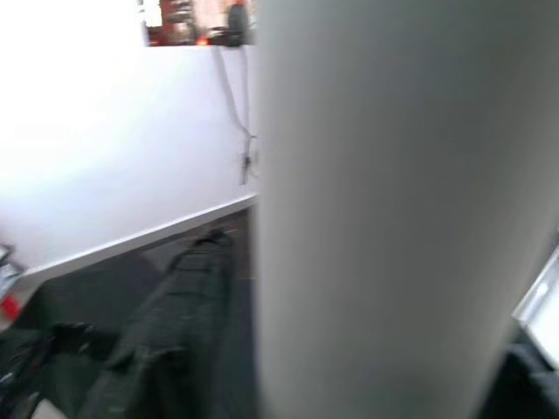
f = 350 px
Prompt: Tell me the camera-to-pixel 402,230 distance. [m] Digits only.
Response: 0.047

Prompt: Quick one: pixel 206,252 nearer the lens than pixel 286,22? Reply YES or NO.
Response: NO

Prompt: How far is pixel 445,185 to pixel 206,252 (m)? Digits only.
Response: 0.057

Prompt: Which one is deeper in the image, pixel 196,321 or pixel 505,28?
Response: pixel 196,321

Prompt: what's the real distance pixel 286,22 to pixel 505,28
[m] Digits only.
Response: 0.025

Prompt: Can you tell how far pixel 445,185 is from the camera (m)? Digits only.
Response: 0.044

